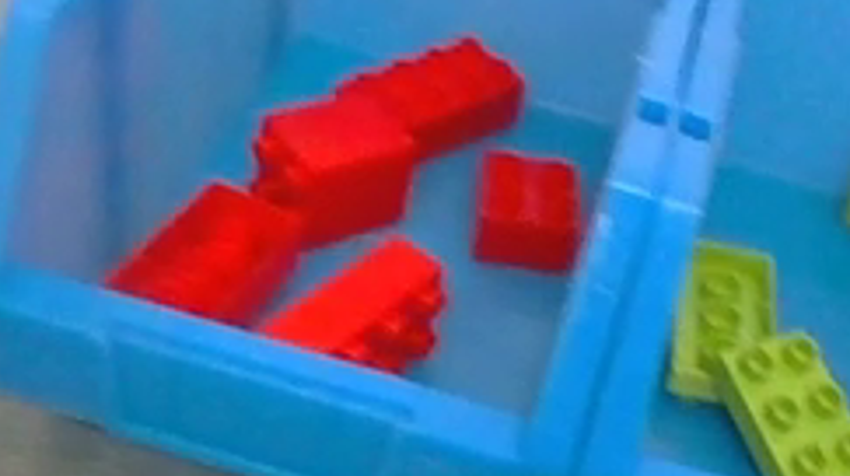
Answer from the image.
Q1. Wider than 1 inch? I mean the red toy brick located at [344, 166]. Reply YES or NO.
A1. YES

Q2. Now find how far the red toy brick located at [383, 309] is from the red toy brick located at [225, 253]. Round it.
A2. about 2 inches

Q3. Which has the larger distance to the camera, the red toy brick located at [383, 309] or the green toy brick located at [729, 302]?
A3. the green toy brick

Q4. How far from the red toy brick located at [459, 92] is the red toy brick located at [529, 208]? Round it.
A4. about 2 inches

